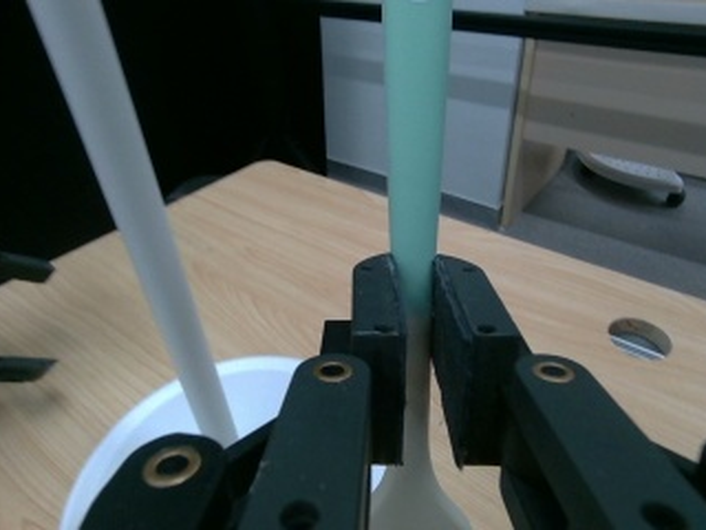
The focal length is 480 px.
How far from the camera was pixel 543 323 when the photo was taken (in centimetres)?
42.2

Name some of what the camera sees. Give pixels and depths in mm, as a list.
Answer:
- mint-green utensil (415, 155): 85 mm

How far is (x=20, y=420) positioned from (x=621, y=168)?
182.7 cm

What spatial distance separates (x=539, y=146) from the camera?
163.4 cm

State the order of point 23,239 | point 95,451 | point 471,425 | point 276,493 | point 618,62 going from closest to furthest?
point 276,493 → point 471,425 → point 95,451 → point 618,62 → point 23,239

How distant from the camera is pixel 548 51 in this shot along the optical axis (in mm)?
1284

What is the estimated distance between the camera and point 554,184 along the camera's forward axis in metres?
1.87

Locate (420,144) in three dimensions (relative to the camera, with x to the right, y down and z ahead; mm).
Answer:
(12, -21, 84)

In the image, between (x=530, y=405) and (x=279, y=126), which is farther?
(x=279, y=126)

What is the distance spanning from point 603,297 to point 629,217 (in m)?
1.44

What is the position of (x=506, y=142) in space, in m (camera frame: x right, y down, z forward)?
(0.478, -0.381, 1.472)

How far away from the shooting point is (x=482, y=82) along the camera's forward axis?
1.42m

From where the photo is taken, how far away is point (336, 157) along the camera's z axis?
6.294ft

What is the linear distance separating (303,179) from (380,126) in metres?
1.13

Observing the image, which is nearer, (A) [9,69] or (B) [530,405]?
(B) [530,405]

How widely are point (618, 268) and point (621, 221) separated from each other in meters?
0.29

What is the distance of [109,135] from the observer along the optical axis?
161 millimetres

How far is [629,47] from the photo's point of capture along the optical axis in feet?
2.92
